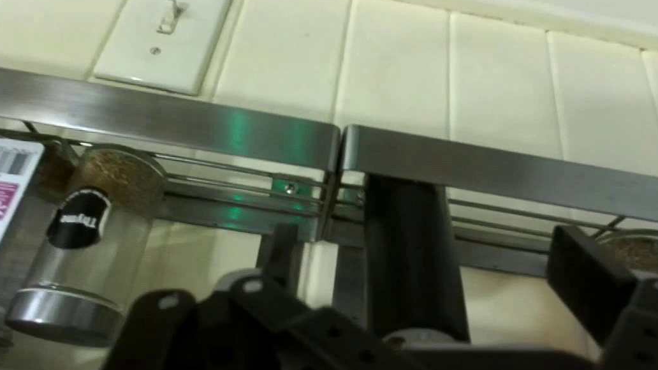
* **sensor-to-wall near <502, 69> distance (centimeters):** 36
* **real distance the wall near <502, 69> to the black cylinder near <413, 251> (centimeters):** 23
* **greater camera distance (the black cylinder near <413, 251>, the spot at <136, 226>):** spot at <136, 226>
